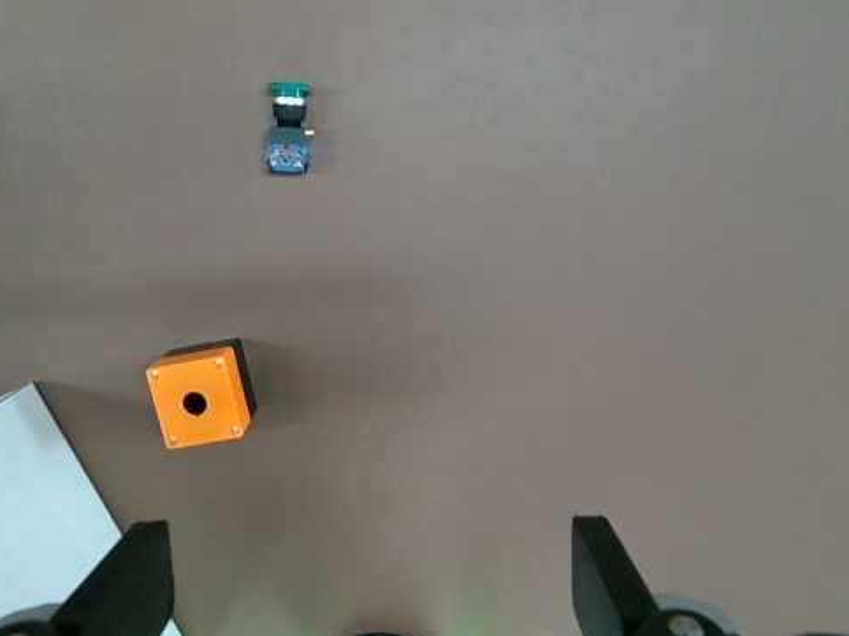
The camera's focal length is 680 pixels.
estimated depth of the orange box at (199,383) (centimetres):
60.4
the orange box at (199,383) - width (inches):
3.3
